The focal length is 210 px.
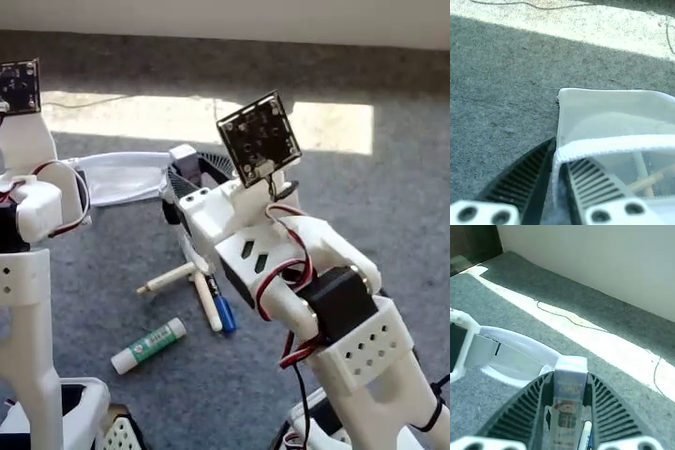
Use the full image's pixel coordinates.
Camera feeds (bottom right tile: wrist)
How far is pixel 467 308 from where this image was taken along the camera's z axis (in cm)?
52.0

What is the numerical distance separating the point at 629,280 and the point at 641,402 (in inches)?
10.72

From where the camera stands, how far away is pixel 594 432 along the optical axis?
0.082 metres

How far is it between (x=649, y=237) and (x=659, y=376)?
257 millimetres

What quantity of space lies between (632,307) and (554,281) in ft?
0.734

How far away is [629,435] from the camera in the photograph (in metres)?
0.077

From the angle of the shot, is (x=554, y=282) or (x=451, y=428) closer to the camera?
(x=451, y=428)

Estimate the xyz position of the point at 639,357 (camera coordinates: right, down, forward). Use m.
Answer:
(0.146, 0.039, 0.391)

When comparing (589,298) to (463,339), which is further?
(589,298)

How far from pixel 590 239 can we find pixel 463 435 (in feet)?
1.475

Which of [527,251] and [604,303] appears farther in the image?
[527,251]

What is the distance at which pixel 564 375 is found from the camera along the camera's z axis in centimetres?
11.6

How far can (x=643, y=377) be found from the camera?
362 millimetres

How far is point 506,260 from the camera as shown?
674 mm

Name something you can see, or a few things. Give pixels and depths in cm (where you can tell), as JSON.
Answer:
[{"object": "thin cable", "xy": [654, 376]}, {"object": "pouch", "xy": [514, 352]}, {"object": "white rectangular eraser-like block", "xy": [569, 389], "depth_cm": 11.7}]

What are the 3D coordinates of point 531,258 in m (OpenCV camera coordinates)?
(-0.096, -0.244, 0.666)

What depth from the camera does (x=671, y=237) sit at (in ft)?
1.187

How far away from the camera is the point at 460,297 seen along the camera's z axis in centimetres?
55.3
